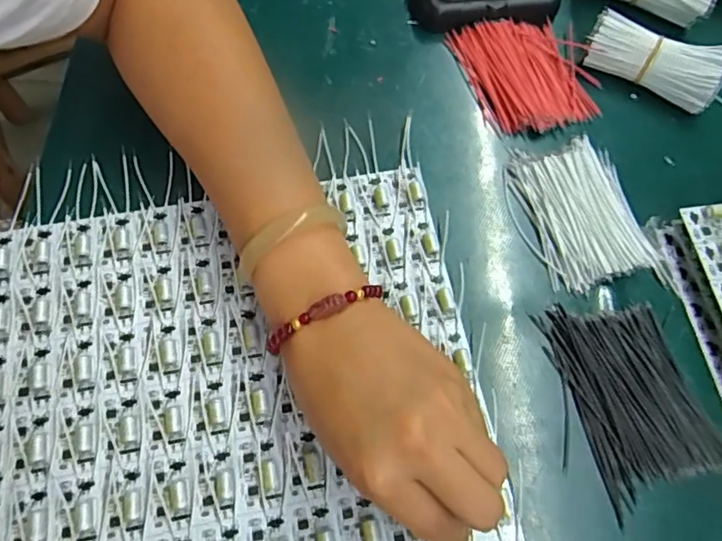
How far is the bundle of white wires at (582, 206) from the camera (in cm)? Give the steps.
Opposite edges: (517, 154), (587, 294)
Physical span: about 9.8 cm
Span in pixels = sqrt((587 - 517)^2 + (294 - 154)^2) = 157 px
Focal length: about 550 px
Distance from the camera = focal length * physical span / span in pixels = 550 * 9.8 / 157 = 34.3 cm
